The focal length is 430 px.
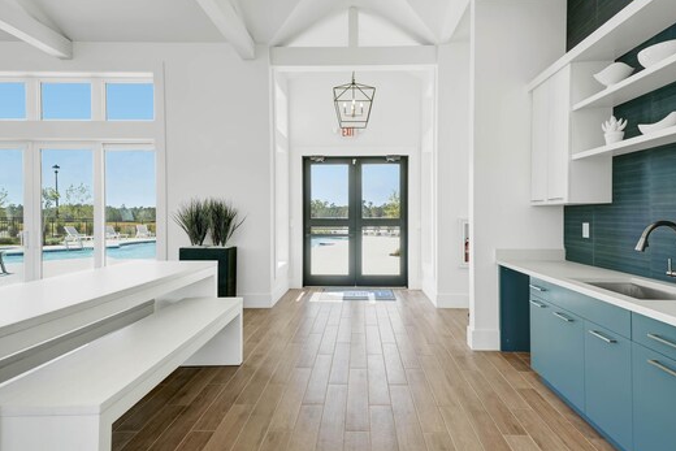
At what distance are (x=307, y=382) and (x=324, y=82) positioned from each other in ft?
17.4

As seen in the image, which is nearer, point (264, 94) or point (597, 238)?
point (597, 238)

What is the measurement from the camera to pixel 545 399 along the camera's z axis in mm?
2821

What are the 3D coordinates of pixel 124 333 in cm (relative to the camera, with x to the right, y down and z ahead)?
(-125, 63, 258)

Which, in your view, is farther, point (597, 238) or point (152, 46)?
point (152, 46)

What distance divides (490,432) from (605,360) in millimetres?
727

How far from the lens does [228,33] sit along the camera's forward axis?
15.6 ft

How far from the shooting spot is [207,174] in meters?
5.72

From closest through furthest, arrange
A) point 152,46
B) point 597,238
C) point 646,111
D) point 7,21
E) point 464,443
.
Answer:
1. point 464,443
2. point 646,111
3. point 597,238
4. point 7,21
5. point 152,46

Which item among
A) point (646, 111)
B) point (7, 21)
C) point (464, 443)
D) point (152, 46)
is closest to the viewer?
point (464, 443)

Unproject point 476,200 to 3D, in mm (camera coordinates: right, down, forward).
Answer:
(1259, -225, 3871)

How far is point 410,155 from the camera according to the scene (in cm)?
704

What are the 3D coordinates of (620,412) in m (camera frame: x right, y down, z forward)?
(1.39, 0.92, 2.09)

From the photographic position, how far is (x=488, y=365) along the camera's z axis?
347 centimetres

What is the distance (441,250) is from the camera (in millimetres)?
5569

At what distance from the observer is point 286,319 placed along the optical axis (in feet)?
16.8

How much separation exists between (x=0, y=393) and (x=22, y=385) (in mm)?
83

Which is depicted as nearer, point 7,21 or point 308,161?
point 7,21

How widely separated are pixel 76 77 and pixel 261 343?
178 inches

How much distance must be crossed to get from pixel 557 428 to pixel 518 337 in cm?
143

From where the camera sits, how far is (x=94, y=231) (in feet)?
19.4

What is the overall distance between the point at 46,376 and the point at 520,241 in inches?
139

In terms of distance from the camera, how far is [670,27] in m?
2.51
